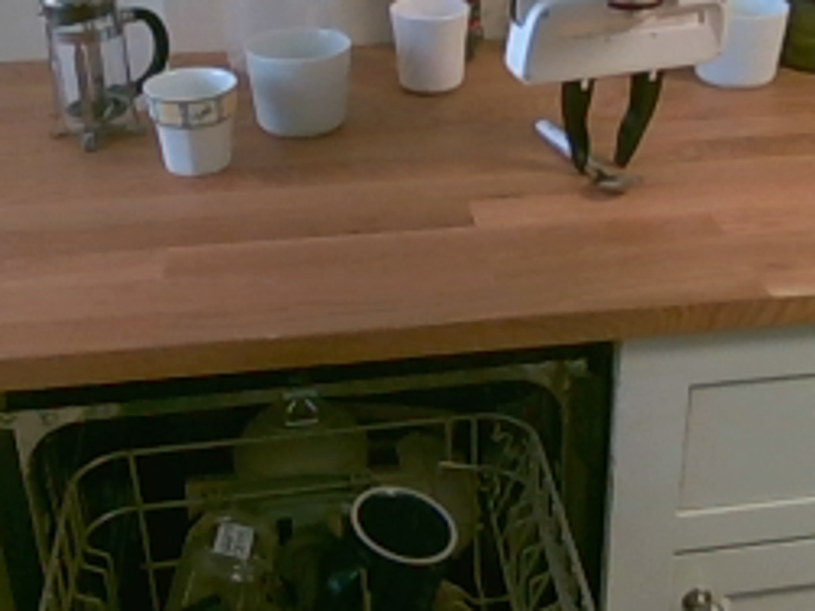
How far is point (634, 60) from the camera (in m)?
1.099
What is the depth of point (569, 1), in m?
1.047
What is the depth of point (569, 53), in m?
1.071
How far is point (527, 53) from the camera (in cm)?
105.6
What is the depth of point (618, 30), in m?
1.081
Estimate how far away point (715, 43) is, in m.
1.123
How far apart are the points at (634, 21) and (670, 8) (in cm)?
3.2
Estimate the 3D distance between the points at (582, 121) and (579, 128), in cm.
0.6
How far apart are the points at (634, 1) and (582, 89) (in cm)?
9.1
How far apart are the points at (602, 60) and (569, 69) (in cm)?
3.0
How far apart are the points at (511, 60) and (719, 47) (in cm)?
19.1
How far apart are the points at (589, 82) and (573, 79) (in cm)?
1.7
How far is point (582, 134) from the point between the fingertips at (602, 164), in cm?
5.1
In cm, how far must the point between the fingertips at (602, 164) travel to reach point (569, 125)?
5.8
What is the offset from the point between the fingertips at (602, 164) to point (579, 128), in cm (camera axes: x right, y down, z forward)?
-2.4, -3.0, -4.4
